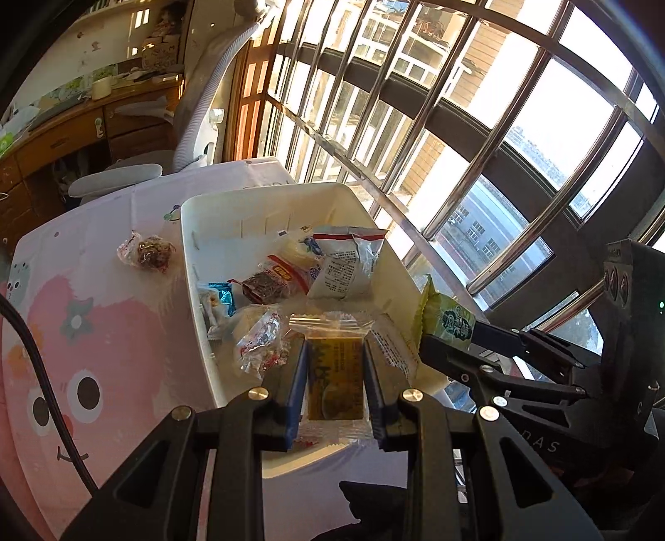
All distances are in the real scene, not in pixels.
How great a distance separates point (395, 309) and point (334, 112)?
17.51 inches

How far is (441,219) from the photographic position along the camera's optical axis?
1.188ft

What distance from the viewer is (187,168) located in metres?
0.513

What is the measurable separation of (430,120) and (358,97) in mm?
190

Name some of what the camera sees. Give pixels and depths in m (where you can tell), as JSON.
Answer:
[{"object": "clear wrapper", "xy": [336, 375]}, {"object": "white bin", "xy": [266, 204], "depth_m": 0.342}, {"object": "barred window", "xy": [478, 125]}, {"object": "pink cartoon tablecloth", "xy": [104, 333]}]

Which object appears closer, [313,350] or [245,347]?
[313,350]

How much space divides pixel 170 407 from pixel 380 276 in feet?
1.018

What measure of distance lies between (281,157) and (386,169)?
430 mm

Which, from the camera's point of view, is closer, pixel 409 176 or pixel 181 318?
pixel 181 318

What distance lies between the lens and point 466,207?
329mm

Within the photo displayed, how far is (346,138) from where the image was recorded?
0.484 meters

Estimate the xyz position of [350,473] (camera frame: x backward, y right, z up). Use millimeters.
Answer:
(-232, 23, -217)

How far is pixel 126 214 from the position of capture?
0.331m

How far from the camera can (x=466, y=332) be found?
16.2 cm

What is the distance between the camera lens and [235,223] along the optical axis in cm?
34.2

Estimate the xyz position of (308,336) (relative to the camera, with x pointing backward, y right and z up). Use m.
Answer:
(-0.114, -0.010, -0.025)

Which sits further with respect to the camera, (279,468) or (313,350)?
(279,468)

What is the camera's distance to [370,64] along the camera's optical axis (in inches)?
14.20
